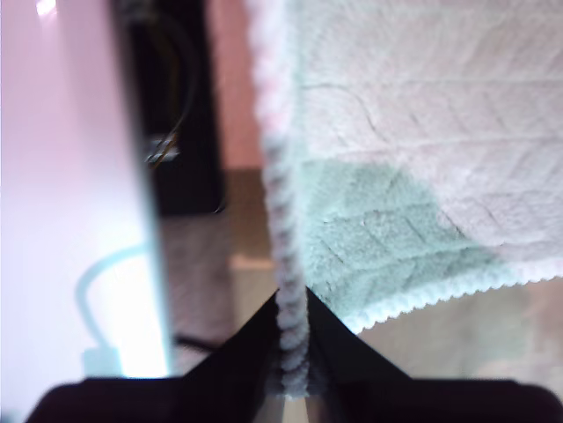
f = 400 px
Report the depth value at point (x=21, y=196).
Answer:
I'd say 14.1 cm.
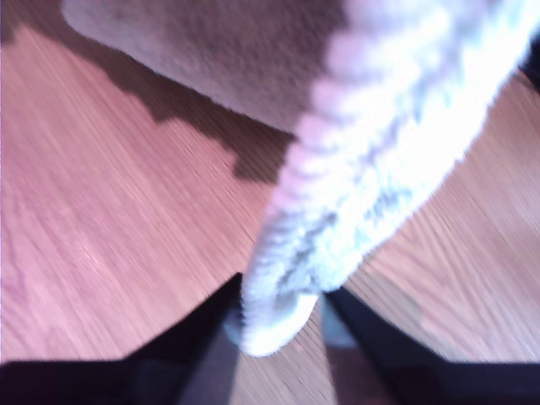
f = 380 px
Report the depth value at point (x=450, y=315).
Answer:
I'd say 22.7 cm.
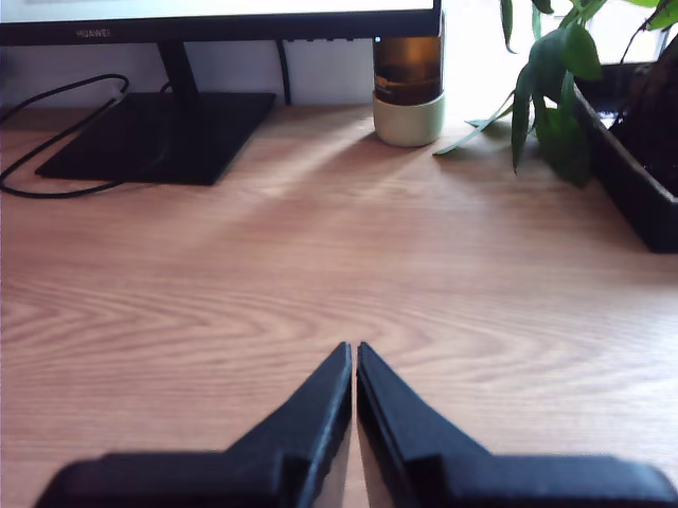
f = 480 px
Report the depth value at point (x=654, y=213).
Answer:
I'd say 28.9 cm.
